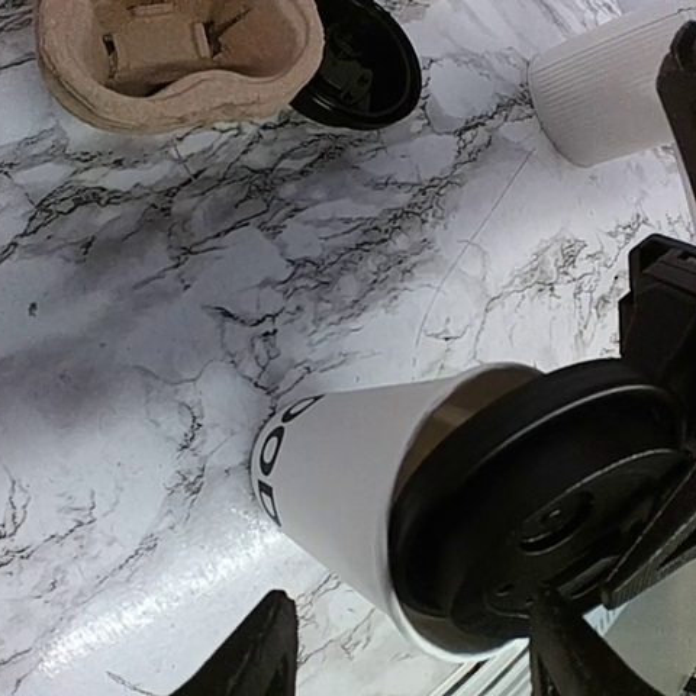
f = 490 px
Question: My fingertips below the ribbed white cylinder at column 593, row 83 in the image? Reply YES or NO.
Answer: YES

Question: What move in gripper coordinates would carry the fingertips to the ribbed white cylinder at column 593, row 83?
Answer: right by 5.1 in; up by 5.6 in; forward by 11.2 in

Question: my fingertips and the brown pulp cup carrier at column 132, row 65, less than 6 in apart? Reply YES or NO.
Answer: NO

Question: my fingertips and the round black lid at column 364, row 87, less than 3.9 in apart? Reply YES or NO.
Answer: NO

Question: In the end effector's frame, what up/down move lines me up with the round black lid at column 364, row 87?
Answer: up by 4.7 in

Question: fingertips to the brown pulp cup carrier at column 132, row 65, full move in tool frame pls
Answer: left by 4.4 in; up by 5.1 in; forward by 4.8 in

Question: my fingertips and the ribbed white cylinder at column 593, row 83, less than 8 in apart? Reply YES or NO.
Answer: NO

